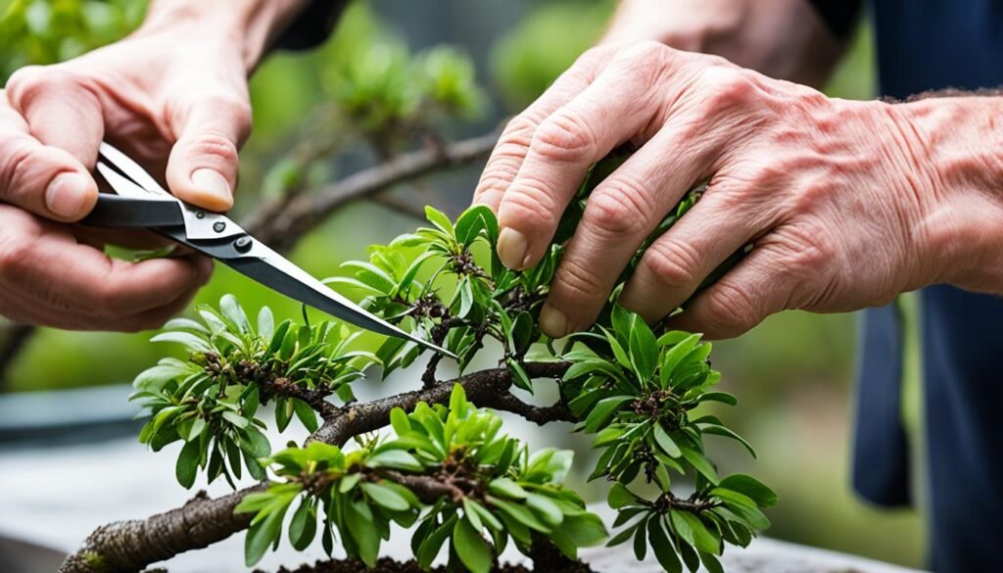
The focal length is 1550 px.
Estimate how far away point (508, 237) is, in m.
0.462
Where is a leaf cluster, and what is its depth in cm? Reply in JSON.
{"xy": [240, 385], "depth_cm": 48.4}
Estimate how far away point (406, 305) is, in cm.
48.7
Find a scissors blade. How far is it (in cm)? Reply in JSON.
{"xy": [313, 293], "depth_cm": 48.0}
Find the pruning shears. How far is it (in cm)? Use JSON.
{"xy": [216, 242], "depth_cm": 50.1}
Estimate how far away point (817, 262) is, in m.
0.475
